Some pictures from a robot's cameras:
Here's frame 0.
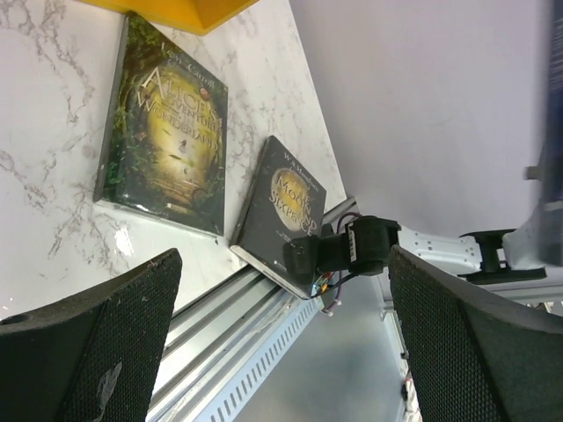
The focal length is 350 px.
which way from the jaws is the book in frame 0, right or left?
left
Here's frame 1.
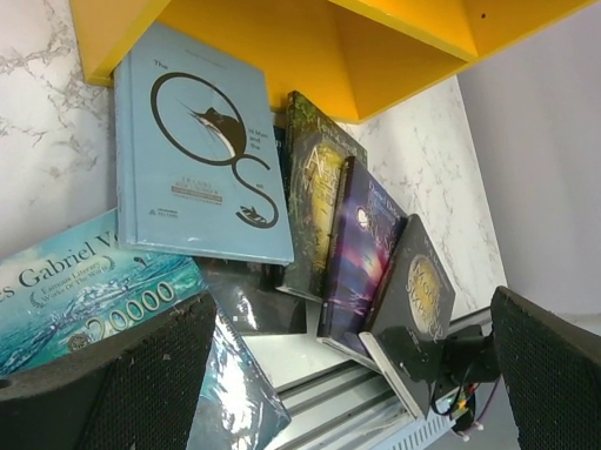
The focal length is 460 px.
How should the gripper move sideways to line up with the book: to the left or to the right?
left
